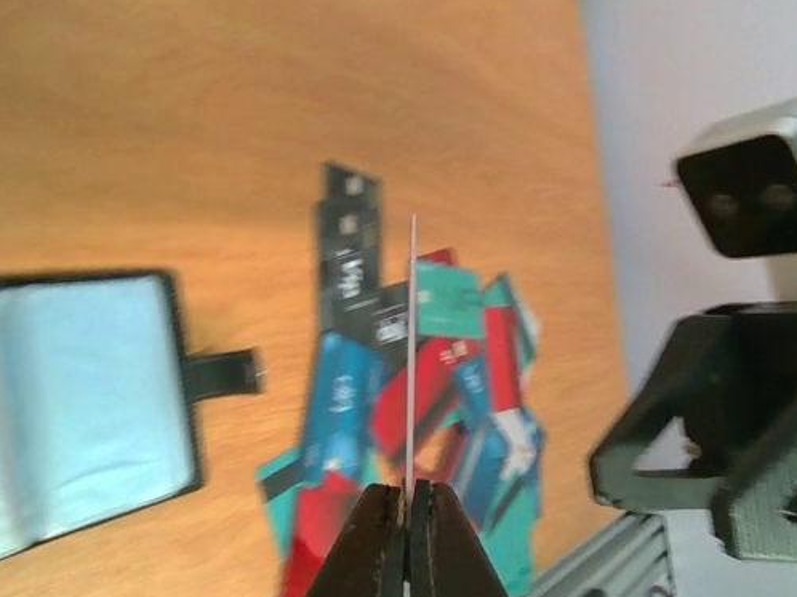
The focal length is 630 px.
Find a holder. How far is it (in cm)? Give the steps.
Pixel: (42, 415)
Opposite edges: (71, 276), (79, 530)
Size in pixels = √((79 - 71)² + (530 - 276)²) = 254 px
Physical size ≈ 10.1 cm
Depth = focal length × physical size / size in pixels = 630 × 10.1 / 254 = 25.1 cm
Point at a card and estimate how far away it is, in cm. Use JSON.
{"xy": [444, 360], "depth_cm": 45.8}
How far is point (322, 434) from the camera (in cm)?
35.9
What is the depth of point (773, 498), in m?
0.14
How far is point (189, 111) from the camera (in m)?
0.32
